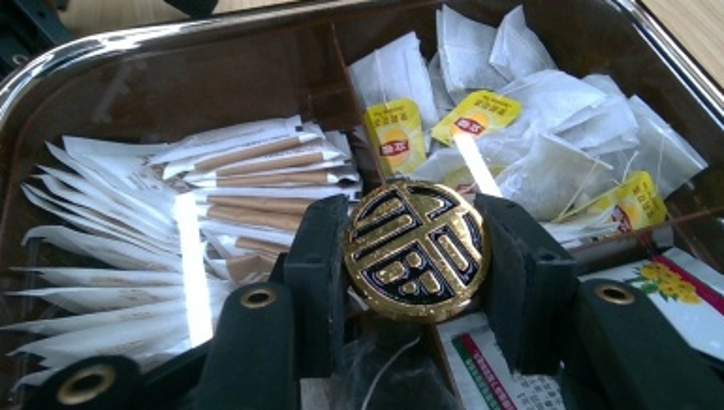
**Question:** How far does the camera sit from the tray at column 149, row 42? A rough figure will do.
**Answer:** 0.16 meters

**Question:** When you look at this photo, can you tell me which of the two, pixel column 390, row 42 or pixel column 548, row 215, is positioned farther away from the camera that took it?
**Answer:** pixel column 390, row 42

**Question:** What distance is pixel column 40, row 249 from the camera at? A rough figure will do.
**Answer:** 0.14 meters

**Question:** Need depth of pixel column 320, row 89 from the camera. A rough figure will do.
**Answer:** 0.20 meters

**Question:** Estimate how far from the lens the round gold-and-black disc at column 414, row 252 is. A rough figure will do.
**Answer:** 0.09 meters

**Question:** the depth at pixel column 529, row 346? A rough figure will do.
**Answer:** 0.07 meters

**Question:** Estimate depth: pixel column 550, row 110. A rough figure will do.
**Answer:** 0.16 meters

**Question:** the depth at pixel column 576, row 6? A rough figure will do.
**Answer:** 0.18 meters

